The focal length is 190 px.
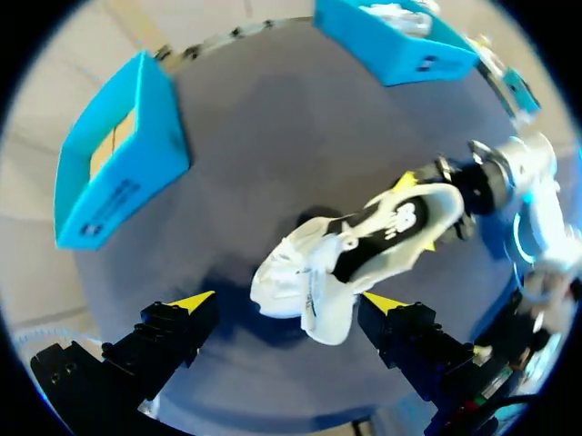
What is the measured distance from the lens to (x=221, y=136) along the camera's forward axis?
0.975 ft

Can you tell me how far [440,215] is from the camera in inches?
7.51

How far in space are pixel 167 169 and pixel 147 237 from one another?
0.462 feet

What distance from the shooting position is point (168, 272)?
0.289 meters

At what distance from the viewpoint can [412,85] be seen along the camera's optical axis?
0.283 m

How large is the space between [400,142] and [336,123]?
11.9 cm

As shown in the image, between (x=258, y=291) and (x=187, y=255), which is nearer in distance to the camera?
(x=258, y=291)

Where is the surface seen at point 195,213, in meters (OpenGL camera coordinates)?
(-0.154, 0.014, -0.291)

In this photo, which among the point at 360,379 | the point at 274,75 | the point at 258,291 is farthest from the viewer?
the point at 274,75

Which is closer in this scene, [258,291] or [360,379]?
[258,291]

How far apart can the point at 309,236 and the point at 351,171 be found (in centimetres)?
13.1

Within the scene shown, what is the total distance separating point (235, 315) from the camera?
0.910 ft

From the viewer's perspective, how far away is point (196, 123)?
0.303 meters

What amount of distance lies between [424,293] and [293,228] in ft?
0.850

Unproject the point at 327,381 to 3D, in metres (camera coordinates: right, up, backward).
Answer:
(0.071, -0.291, -0.259)

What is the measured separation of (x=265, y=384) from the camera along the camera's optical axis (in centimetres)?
26.5

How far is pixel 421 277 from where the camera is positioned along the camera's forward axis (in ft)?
0.860

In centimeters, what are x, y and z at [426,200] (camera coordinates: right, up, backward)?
(19.5, 3.2, -22.1)

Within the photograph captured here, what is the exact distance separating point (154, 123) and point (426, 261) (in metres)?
0.483

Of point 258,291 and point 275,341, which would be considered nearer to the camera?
point 258,291

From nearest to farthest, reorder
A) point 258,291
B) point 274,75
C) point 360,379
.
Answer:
point 258,291 → point 360,379 → point 274,75

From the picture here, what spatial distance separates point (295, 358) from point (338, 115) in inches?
16.55

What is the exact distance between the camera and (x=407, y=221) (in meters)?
0.230
